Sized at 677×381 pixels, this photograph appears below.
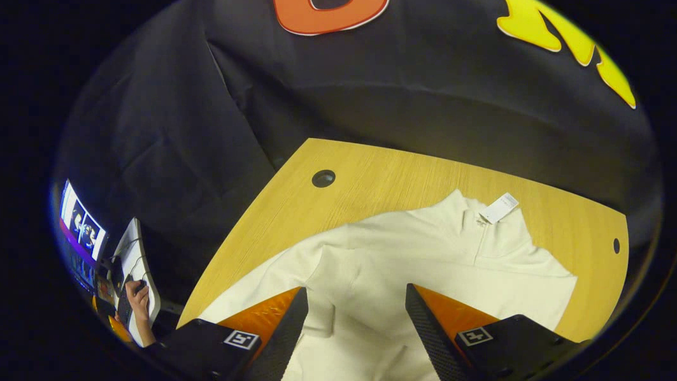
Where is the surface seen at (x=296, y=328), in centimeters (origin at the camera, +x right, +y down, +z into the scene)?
(-3.0, 10.0, 10.2)

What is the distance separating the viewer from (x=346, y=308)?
24.5 centimetres

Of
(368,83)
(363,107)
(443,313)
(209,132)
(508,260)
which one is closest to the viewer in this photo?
(443,313)

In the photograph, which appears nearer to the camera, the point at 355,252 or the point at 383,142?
the point at 355,252

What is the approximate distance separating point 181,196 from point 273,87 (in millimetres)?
625

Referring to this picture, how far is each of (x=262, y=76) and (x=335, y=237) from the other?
52.7 centimetres

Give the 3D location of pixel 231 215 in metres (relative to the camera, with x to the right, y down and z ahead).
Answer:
(-0.473, 0.120, 0.803)

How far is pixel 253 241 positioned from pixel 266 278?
10.6 centimetres

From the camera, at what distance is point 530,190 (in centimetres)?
31.3

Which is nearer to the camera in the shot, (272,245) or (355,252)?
(355,252)

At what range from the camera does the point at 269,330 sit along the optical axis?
0.257 feet

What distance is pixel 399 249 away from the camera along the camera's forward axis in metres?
0.291

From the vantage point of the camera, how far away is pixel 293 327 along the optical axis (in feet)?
0.319

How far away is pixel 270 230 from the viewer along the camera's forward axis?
38.7cm

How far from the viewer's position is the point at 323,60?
366 mm

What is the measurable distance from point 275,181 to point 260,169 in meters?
0.287

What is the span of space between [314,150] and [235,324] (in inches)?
19.82

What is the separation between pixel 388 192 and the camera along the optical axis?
394 millimetres

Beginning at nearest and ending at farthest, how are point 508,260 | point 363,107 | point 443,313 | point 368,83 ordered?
point 443,313
point 508,260
point 368,83
point 363,107

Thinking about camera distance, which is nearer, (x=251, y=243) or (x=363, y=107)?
(x=251, y=243)

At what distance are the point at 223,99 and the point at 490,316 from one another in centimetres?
76.3

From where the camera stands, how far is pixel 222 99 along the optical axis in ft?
1.697

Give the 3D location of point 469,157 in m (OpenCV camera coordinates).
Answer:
(0.305, -0.091, 0.401)
